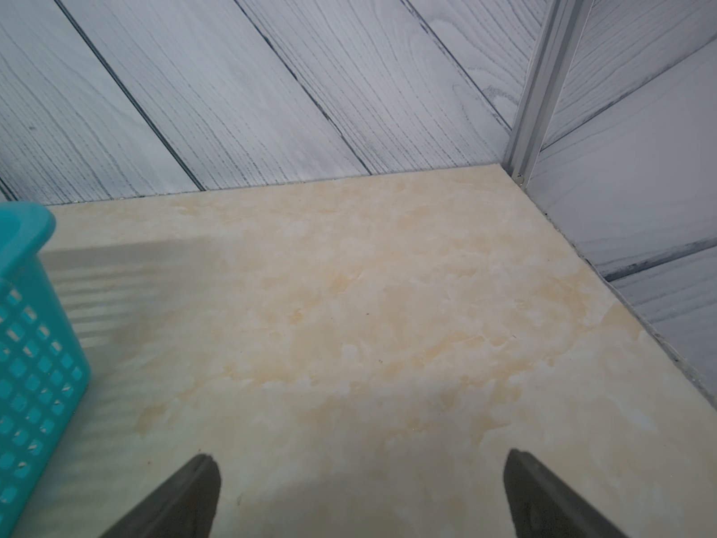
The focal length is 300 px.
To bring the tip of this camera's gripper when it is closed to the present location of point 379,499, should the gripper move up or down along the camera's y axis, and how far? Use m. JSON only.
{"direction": "down", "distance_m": 0.057}

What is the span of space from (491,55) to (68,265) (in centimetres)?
48.0

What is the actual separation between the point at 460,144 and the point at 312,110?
7.49 inches

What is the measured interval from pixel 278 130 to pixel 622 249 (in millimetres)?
377

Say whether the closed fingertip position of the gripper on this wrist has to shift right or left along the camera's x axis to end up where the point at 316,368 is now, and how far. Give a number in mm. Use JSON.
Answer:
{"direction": "left", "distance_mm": 31}

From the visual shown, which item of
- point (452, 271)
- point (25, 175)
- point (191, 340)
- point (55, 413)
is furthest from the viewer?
point (25, 175)

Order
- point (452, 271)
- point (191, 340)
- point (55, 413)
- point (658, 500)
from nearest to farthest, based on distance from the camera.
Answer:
point (658, 500) → point (55, 413) → point (191, 340) → point (452, 271)

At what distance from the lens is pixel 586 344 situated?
0.211 metres

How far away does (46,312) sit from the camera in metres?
0.162

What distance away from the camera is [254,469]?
6.44 inches

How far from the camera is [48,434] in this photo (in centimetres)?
16.7

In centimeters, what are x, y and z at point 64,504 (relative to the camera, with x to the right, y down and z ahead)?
(-15.7, 11.7, 15.6)

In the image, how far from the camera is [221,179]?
15.98 inches

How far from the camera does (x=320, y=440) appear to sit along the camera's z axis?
0.567ft

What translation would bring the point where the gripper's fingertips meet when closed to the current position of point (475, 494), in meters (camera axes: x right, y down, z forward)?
(0.060, 0.055, 0.059)

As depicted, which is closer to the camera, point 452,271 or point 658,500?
point 658,500

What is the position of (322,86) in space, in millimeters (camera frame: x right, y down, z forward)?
(-40, -190, 349)

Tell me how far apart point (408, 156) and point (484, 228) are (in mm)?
151

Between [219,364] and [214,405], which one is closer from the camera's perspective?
[214,405]

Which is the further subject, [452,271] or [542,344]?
[452,271]

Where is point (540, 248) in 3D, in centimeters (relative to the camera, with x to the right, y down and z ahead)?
(17.3, -1.7, 28.4)

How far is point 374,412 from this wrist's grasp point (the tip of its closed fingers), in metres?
0.095

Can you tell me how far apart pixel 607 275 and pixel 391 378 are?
0.769 feet

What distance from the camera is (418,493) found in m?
0.153

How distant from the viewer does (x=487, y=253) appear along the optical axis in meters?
0.279

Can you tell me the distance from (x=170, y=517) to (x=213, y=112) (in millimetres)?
386

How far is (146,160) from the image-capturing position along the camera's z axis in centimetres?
38.5
